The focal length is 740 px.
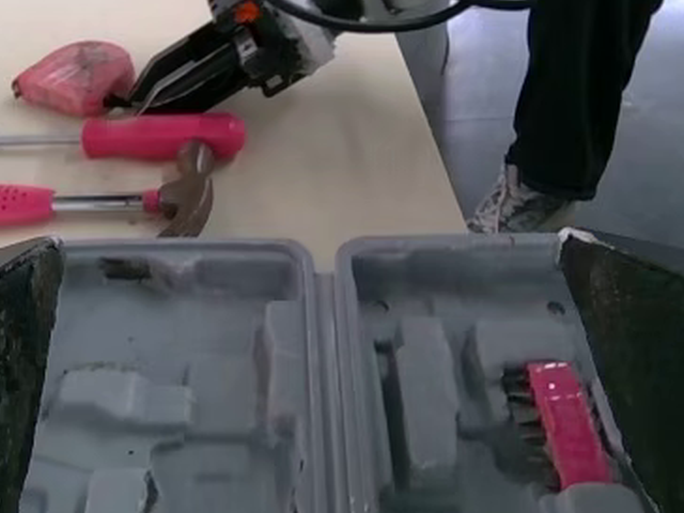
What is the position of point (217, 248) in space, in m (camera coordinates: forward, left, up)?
(0.308, 0.052, 0.003)

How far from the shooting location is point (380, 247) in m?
0.308

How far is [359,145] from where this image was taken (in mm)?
387

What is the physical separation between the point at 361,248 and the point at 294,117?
127 mm

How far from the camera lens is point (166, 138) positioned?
37.2cm

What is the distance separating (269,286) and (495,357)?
90 mm

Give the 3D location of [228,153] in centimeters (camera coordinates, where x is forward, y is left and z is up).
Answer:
(37.5, 5.8, 5.3)

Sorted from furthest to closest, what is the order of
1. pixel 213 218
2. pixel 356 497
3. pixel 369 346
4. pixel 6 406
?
1. pixel 213 218
2. pixel 369 346
3. pixel 356 497
4. pixel 6 406

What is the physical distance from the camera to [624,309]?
9.3 cm

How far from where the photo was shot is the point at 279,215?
1.155 ft

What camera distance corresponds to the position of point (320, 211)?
0.353m

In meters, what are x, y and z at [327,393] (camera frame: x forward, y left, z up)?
(0.257, 0.005, -0.046)

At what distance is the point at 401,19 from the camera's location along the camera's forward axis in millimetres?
375

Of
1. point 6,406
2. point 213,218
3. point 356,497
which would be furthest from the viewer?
point 213,218

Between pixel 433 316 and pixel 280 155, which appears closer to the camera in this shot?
pixel 433 316

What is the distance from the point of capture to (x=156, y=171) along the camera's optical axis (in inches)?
14.55

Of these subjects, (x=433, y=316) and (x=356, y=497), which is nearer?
(x=356, y=497)

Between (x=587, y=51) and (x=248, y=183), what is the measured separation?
92.1 cm

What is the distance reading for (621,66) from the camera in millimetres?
1177

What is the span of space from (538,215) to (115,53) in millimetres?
1012

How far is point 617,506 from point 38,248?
20.3 cm

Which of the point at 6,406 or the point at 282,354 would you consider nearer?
the point at 6,406

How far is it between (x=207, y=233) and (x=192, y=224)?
0.011 metres
